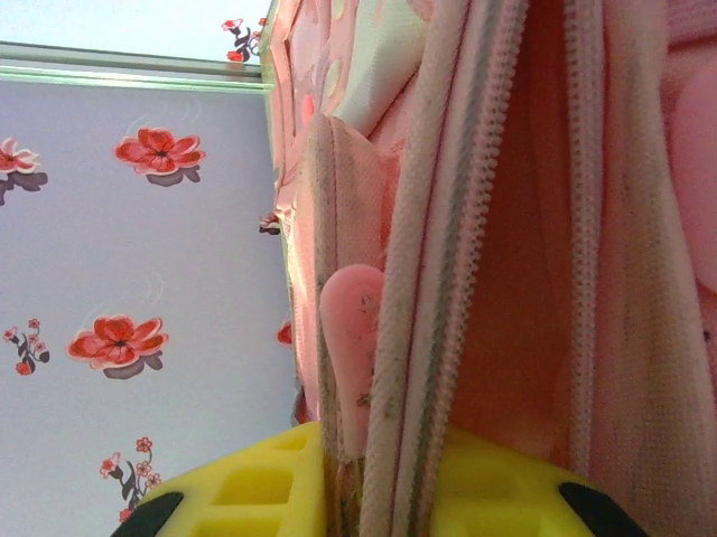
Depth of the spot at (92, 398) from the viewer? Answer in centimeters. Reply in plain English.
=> The camera is separated from the spot at (92, 398) by 56.6cm.
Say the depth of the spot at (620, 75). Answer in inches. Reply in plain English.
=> Relative to the camera, the spot at (620, 75) sits at a depth of 3.0in.
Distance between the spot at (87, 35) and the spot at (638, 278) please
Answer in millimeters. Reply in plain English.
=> A string stretched from the spot at (87, 35) to the spot at (638, 278) would measure 690mm.
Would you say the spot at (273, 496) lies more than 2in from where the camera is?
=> Yep
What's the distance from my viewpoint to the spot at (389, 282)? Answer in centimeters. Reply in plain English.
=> The spot at (389, 282) is at a depth of 6.2cm.
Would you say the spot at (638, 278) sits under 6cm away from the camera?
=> Nope
